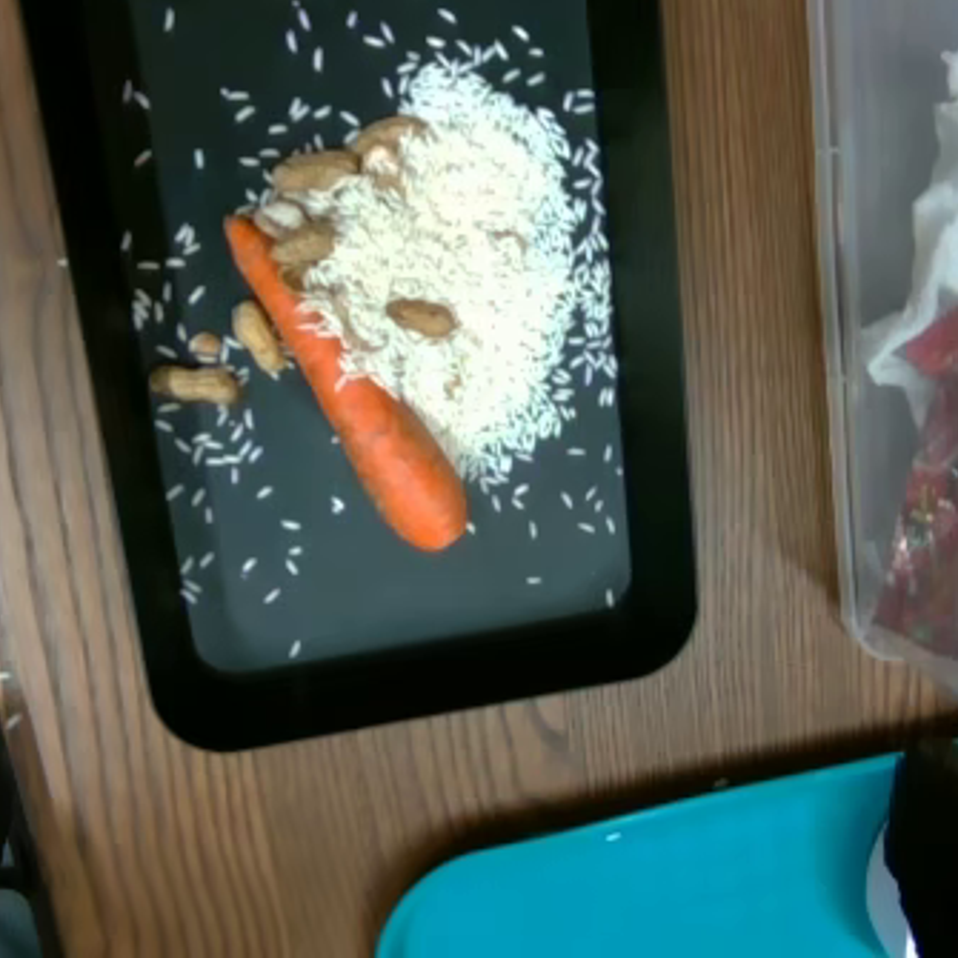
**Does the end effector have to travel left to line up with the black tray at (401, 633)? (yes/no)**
yes

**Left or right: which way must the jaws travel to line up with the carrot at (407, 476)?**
left

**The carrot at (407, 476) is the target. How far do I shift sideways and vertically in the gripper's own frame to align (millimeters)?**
15mm left, 74mm down

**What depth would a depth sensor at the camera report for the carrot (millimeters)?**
about 312mm

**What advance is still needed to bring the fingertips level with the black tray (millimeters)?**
about 210mm

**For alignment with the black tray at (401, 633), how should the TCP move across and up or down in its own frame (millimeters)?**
19mm left, 143mm down

